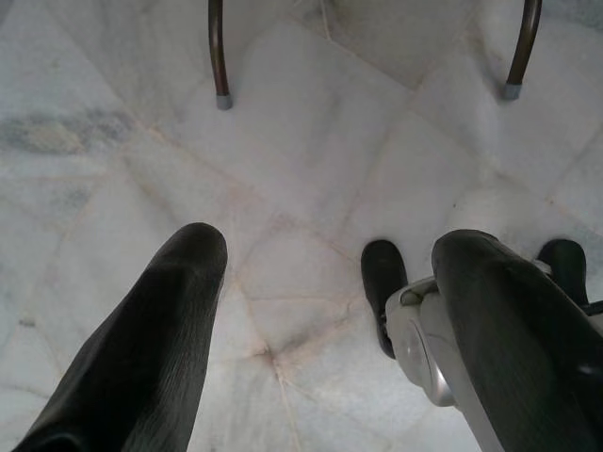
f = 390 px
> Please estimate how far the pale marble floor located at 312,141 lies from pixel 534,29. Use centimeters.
They're about 35.1cm apart.
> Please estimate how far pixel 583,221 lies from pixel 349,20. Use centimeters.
They're about 50.2cm apart.
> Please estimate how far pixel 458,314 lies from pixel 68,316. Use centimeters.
They're about 76.3cm apart.
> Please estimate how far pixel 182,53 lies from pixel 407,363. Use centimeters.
They're about 62.3cm apart.
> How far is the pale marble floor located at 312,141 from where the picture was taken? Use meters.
I'd say 0.642m.
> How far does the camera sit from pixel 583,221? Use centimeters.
Somewhere near 60.8cm.
